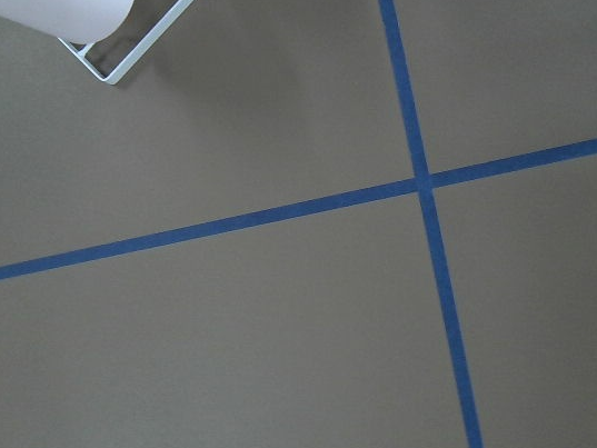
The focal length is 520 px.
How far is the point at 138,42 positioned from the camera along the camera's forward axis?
36.8 cm

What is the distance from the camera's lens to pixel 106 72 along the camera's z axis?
1.218 ft

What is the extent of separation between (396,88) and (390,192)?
0.07 m

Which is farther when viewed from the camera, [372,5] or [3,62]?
[3,62]

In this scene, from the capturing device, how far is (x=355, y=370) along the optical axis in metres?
0.38

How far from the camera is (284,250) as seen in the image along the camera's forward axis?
0.37m

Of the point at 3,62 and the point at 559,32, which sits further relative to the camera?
the point at 3,62

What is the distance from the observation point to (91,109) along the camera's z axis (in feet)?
1.23

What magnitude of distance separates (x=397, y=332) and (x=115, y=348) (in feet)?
0.69

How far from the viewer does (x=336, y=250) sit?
14.53 inches

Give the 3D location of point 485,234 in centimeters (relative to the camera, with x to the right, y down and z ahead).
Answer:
(12.8, 0.7, 36.0)

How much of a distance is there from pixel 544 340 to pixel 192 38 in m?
0.32

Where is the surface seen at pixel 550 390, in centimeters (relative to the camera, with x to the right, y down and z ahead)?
(17.3, 11.5, 36.5)

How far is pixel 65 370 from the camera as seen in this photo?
0.39 meters

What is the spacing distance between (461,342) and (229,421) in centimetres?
17.8

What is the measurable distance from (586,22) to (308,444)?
34.8 centimetres

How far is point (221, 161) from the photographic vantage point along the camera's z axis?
0.37 m

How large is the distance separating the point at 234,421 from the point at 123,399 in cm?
8.6

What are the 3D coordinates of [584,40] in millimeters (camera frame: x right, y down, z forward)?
(189, -122, 346)

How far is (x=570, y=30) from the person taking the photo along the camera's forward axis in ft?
1.13
